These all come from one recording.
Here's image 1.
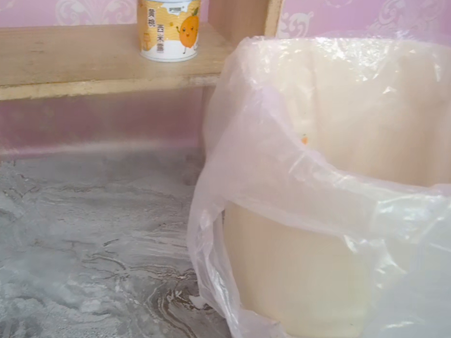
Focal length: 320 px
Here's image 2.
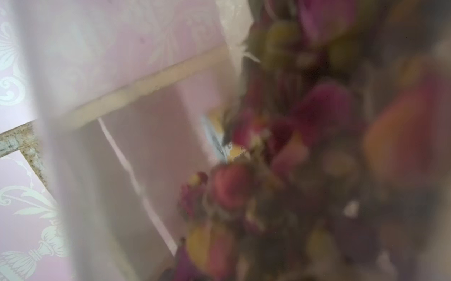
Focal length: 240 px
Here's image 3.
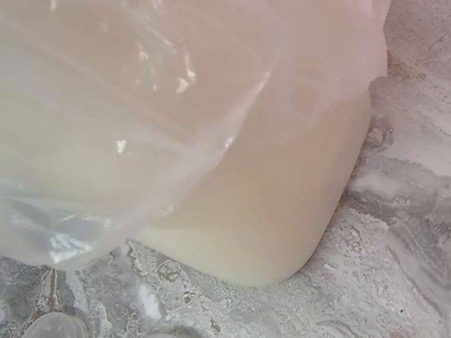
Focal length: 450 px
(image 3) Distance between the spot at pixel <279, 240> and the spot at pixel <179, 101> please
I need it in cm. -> 15.2
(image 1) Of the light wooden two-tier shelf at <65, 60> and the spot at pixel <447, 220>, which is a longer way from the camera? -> light wooden two-tier shelf at <65, 60>
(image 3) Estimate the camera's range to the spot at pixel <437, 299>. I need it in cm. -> 25.8
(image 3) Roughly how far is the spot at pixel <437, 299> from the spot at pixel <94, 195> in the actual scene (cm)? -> 22.0
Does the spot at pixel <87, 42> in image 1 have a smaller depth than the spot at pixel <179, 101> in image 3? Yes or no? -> No
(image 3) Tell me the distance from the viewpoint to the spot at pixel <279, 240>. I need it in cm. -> 26.6
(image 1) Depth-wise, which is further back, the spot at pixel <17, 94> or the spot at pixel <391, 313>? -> spot at pixel <17, 94>
